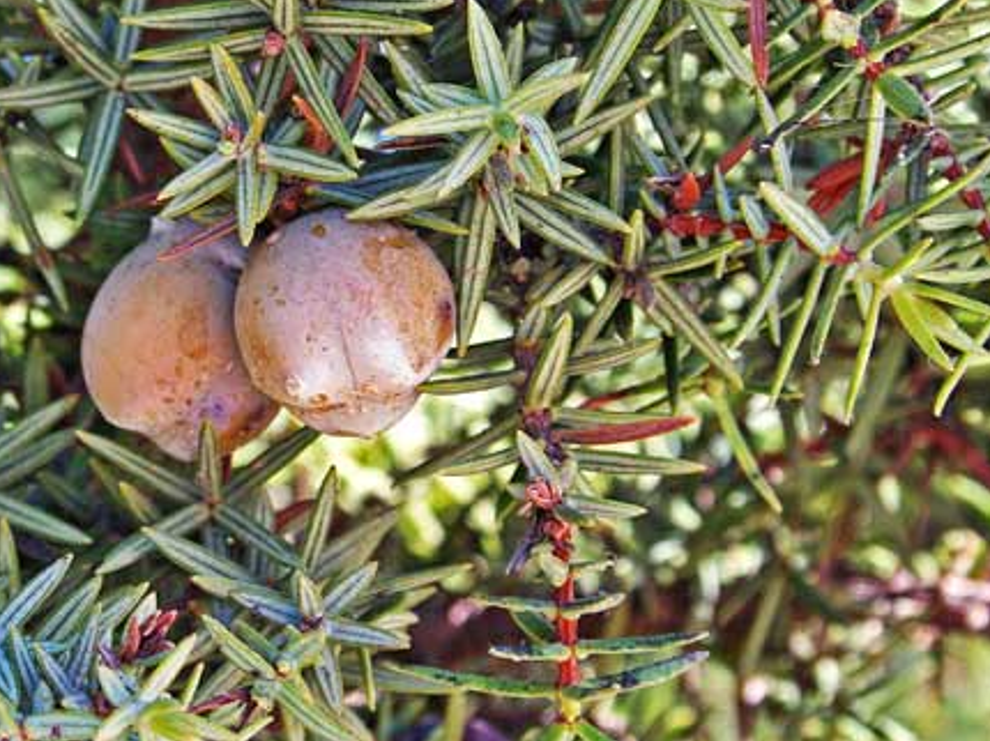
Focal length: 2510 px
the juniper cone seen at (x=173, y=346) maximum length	0.012 m
